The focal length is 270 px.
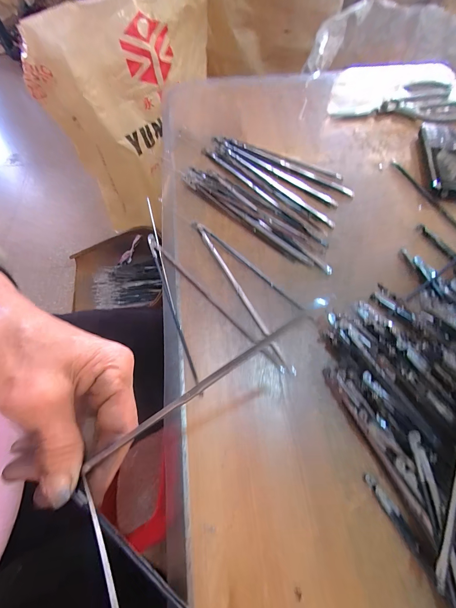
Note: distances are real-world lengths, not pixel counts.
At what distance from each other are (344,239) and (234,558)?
0.29 metres

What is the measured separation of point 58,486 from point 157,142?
2.374ft

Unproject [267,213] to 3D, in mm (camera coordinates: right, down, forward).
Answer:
(44, -100, 300)

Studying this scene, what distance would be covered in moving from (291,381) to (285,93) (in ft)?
1.39

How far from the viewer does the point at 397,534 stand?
0.18 m

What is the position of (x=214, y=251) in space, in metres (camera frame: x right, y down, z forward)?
(-0.014, -0.054, 0.277)

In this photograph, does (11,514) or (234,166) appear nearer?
(11,514)

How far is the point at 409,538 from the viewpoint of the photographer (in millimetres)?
178

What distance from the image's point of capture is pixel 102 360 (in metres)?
0.16

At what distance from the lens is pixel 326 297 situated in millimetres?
258

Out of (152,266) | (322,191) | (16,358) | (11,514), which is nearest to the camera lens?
(16,358)

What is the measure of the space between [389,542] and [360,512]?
0.02m

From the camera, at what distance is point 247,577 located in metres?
0.17

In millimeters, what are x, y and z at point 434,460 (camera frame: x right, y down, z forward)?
(141, 107, 185)

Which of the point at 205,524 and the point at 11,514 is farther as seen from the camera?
the point at 11,514

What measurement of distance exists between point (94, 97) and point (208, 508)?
0.70 meters

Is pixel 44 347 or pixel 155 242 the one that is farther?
pixel 155 242

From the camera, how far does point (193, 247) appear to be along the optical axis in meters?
0.29

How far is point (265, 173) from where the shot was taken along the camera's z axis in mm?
331

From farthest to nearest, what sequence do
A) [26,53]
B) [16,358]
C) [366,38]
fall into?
[366,38], [26,53], [16,358]

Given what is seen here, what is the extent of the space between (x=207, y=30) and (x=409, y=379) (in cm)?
77.8

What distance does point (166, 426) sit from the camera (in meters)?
0.21

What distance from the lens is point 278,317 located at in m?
0.26
